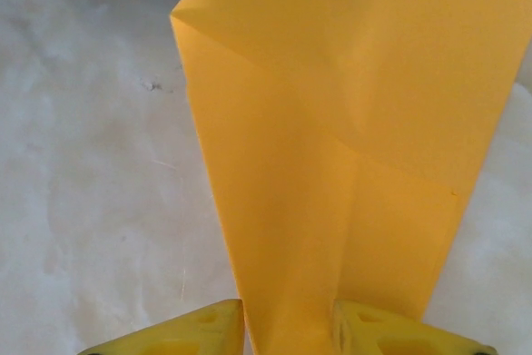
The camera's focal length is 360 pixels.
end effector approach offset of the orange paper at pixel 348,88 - 39mm
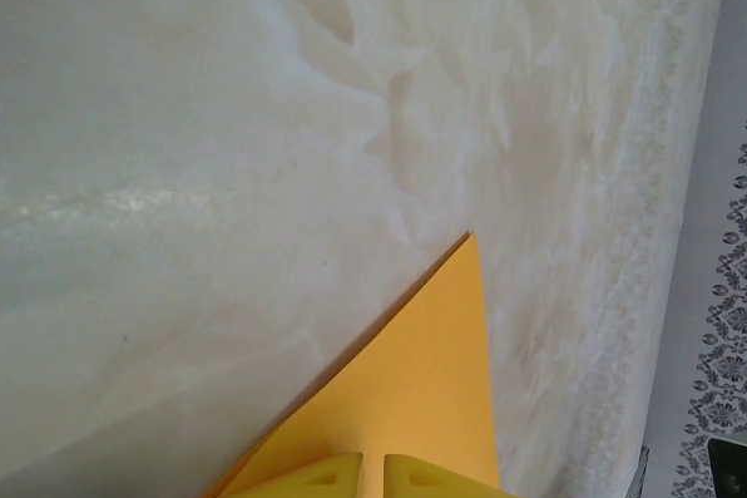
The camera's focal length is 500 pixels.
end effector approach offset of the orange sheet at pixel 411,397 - 25mm
